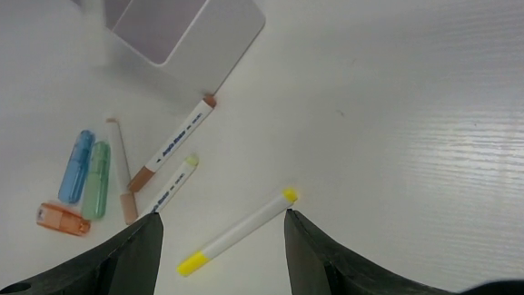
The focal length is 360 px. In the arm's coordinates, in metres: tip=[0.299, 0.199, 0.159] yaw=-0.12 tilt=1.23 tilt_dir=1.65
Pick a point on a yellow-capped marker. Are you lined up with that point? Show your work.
Yellow-capped marker: at (286, 198)
Spot straight below the gripper: (321, 246)
Error right in the picture ≈ -0.023 m
Error up in the picture ≈ 0.039 m
Picture right, in the arm's axes = (cos(yaw), sin(yaw)) = (cos(-0.12), sin(-0.12)) = (0.993, -0.120)
Picture up, in the arm's axes = (-sin(yaw), cos(yaw)) = (0.120, 0.993)
Move = error right × picture right + error up × picture up = -0.023 × (0.993, -0.120) + 0.039 × (0.120, 0.993) = (-0.018, 0.041) m
New position = tip + move = (0.299, 0.199) + (-0.018, 0.041) = (0.281, 0.240) m
Distance to move = √((-0.018)² + 0.041²) = 0.045 m
Lined up (within 0.02 m)? 0.045 ≥ 0.02, so no
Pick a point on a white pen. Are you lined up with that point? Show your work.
White pen: at (208, 103)
Spot straight below the gripper: (321, 246)
Error right in the picture ≈ -0.089 m
Error up in the picture ≈ 0.133 m
Picture right, in the arm's axes = (cos(yaw), sin(yaw)) = (cos(-0.12), sin(-0.12)) = (0.993, -0.120)
Picture up, in the arm's axes = (-sin(yaw), cos(yaw)) = (0.120, 0.993)
Move = error right × picture right + error up × picture up = -0.089 × (0.993, -0.120) + 0.133 × (0.120, 0.993) = (-0.072, 0.143) m
New position = tip + move = (0.299, 0.199) + (-0.072, 0.143) = (0.227, 0.342) m
Distance to move = √((-0.072)² + 0.143²) = 0.160 m
Lined up (within 0.02 m)? 0.160 ≥ 0.02, so no
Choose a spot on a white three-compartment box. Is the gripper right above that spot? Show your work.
White three-compartment box: at (180, 7)
Spot straight below the gripper: (321, 246)
Error right in the picture ≈ -0.085 m
Error up in the picture ≈ 0.200 m
Picture right, in the arm's axes = (cos(yaw), sin(yaw)) = (cos(-0.12), sin(-0.12)) = (0.993, -0.120)
Picture up, in the arm's axes = (-sin(yaw), cos(yaw)) = (0.120, 0.993)
Move = error right × picture right + error up × picture up = -0.085 × (0.993, -0.120) + 0.200 × (0.120, 0.993) = (-0.060, 0.209) m
New position = tip + move = (0.299, 0.199) + (-0.060, 0.209) = (0.239, 0.408) m
Distance to move = √((-0.060)² + 0.209²) = 0.217 m
Lined up (within 0.02 m)? 0.217 ≥ 0.02, so no
